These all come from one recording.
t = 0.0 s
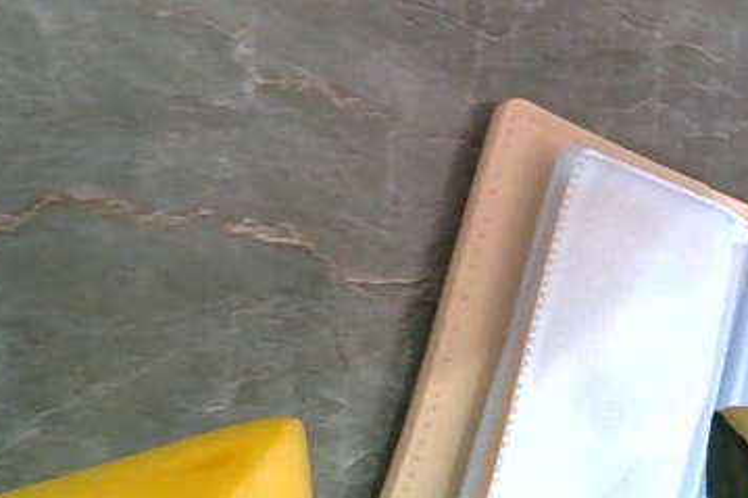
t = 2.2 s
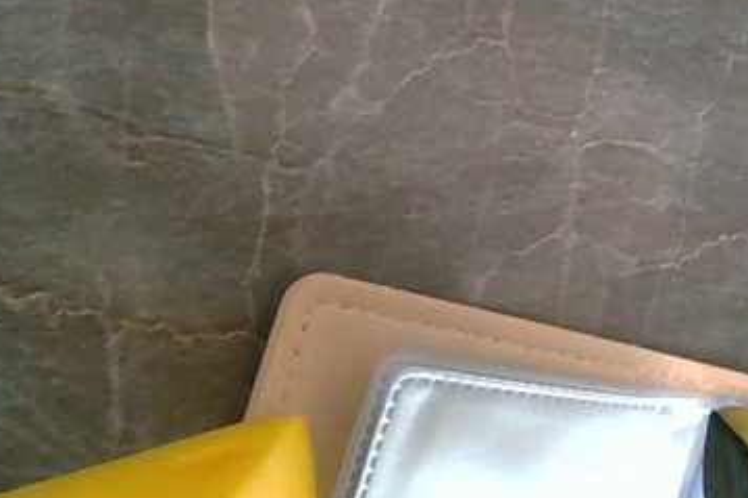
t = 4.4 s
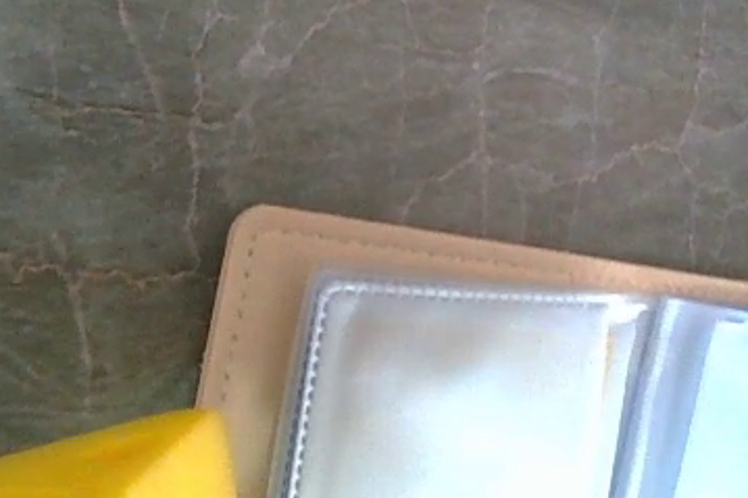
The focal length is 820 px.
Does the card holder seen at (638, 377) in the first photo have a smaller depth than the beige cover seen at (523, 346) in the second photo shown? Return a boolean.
false
